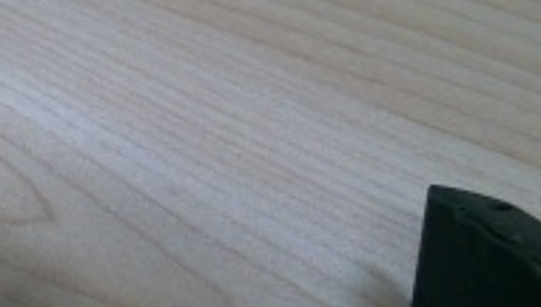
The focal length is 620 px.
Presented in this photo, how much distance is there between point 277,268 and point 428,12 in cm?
7.3

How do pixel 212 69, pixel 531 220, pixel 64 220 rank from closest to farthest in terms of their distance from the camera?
pixel 531 220 → pixel 64 220 → pixel 212 69

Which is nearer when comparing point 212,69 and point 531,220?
point 531,220

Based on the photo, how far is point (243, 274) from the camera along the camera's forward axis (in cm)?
10.9

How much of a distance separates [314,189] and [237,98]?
0.082ft

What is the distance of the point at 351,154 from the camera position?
0.126m

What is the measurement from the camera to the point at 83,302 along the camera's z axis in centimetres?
10.1

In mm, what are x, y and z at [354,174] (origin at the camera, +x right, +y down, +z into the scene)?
(15, 4, 124)

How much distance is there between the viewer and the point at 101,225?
0.356 feet

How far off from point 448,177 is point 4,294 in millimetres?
85

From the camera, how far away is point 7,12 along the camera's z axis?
13.1 cm

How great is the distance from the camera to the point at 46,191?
110 mm

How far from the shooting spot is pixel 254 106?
128 mm

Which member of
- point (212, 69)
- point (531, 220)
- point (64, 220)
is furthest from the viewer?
point (212, 69)

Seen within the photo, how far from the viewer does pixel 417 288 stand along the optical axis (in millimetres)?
106

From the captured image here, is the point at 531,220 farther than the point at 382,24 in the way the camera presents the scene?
No

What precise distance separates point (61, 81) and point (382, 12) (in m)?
0.073

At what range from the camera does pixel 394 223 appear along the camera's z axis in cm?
12.0

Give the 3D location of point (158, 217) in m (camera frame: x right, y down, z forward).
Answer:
(-0.021, 0.012, 0.112)

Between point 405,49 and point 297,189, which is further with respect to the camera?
point 405,49

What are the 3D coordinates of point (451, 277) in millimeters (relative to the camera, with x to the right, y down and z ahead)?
(23, 16, 87)
